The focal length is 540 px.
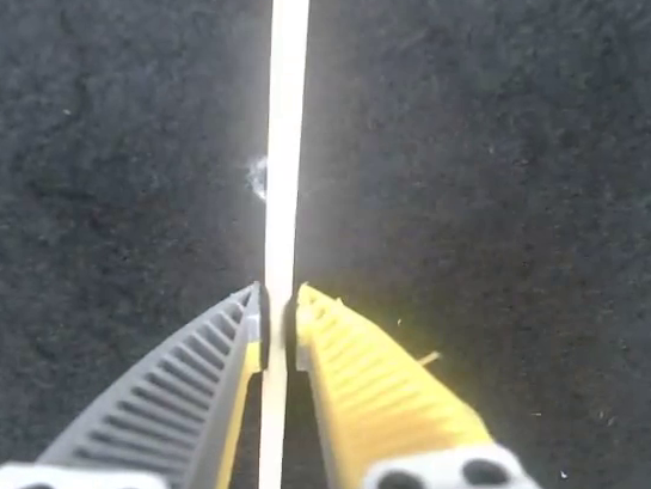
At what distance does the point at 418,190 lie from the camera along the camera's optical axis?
10.7 centimetres

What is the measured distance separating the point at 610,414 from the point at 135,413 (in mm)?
113

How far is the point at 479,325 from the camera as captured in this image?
122mm

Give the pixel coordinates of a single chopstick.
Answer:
[289, 121]

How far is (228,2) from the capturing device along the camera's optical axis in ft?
0.29

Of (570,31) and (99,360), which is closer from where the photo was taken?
(570,31)

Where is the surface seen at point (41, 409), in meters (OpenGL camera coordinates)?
(-0.067, -0.039, -0.131)

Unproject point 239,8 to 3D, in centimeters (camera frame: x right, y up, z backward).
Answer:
(-1.4, 4.0, -9.0)

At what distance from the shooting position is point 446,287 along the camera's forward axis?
118 millimetres

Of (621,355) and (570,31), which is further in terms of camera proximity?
(621,355)

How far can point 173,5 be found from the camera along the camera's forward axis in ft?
0.29

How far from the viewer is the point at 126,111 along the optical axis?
0.323 feet

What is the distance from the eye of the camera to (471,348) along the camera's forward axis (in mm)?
125

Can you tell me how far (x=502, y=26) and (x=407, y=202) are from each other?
0.04m

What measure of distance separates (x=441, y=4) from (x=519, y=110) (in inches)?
0.97

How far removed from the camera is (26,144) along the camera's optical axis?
0.331ft

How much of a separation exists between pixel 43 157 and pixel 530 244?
3.86 inches
